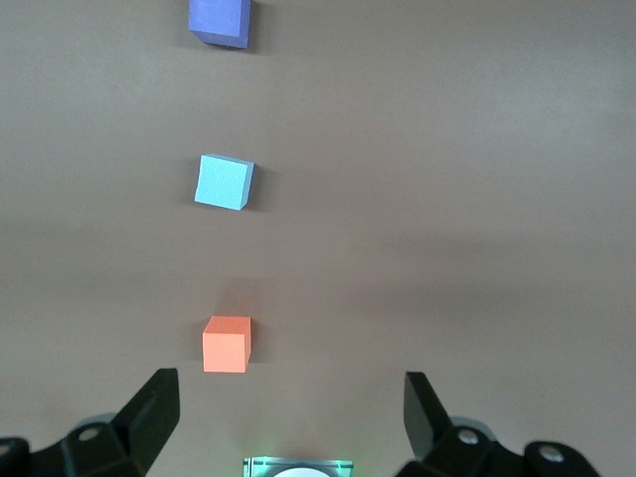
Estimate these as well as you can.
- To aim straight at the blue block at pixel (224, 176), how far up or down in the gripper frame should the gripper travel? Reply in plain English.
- Estimate: 103 mm up.
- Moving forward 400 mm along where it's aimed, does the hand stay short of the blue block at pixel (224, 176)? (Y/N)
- N
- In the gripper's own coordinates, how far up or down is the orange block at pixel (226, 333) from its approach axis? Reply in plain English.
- Shift 123 mm down.
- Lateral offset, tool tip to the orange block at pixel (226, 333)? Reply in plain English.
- About 124 mm to the left.
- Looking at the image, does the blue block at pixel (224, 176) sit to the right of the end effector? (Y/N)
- N
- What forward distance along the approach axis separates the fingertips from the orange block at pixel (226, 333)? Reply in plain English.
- Around 390 mm to go.
